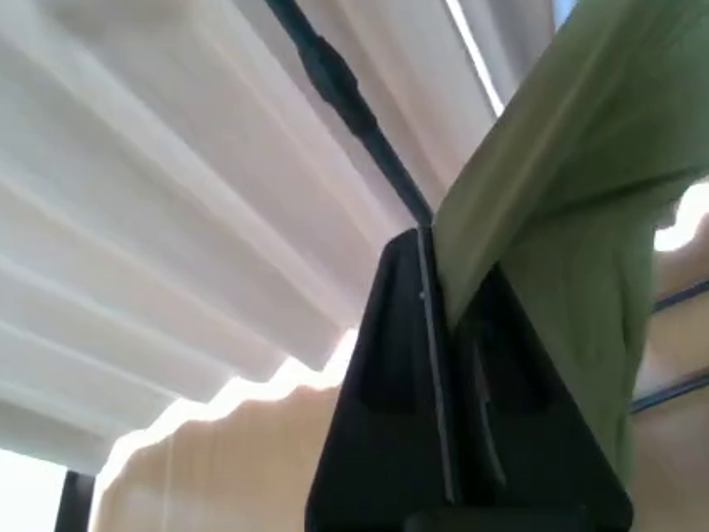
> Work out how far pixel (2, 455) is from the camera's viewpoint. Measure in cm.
144
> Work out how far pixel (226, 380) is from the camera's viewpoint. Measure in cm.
145
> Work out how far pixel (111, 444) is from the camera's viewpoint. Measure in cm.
159
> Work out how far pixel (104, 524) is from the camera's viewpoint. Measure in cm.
160
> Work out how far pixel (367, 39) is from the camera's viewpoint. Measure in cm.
78
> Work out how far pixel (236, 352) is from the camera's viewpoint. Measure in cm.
135
